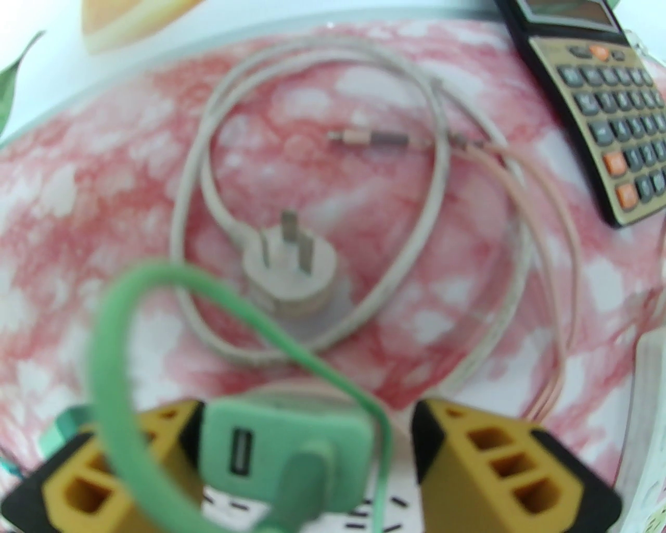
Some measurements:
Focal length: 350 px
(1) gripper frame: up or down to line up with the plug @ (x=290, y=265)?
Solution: You'd move up.
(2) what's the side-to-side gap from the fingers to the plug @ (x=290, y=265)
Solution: Estimate: 1.0 cm to the left.
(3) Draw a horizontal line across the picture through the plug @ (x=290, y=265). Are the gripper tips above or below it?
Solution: The gripper tips appear below the plug @ (x=290, y=265) in the picture.
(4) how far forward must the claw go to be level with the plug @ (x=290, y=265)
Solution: 5.5 cm along the approach axis.
